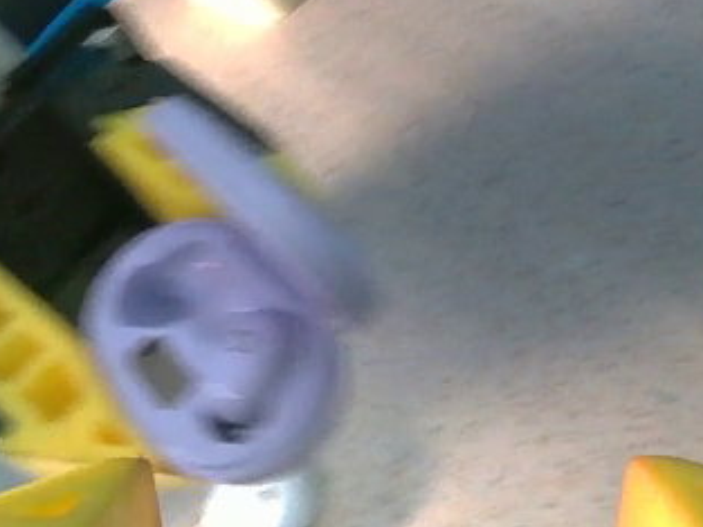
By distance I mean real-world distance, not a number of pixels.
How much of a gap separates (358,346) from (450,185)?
0.302 feet

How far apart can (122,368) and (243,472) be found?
33mm

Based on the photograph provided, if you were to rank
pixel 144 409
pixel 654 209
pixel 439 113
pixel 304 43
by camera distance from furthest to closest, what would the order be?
pixel 304 43 → pixel 439 113 → pixel 654 209 → pixel 144 409

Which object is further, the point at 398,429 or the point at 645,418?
the point at 398,429

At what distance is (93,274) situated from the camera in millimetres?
235

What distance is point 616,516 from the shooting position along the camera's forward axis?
0.331m

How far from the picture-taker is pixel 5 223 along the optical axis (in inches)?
8.38

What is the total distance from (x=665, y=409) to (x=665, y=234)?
0.249ft

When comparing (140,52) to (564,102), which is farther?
(564,102)

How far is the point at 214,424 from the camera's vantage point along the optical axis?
162 mm

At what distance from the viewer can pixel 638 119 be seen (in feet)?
1.318

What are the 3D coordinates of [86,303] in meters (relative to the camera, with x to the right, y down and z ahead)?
(-0.070, 0.010, 0.235)

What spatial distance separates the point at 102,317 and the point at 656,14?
0.343 m

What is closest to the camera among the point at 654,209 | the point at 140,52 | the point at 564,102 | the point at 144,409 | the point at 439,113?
the point at 144,409

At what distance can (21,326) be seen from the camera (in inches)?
7.15

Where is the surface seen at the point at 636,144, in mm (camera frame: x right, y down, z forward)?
(131, -55, 396)

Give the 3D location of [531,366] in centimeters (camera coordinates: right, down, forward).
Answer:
(7.6, 4.3, 37.4)

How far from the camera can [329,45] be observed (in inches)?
20.84

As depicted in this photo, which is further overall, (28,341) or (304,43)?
(304,43)

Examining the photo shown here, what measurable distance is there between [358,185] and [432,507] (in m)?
0.175

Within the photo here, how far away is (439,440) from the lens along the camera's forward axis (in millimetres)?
379

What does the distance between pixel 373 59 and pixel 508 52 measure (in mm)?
85

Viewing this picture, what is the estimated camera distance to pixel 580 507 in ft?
1.113
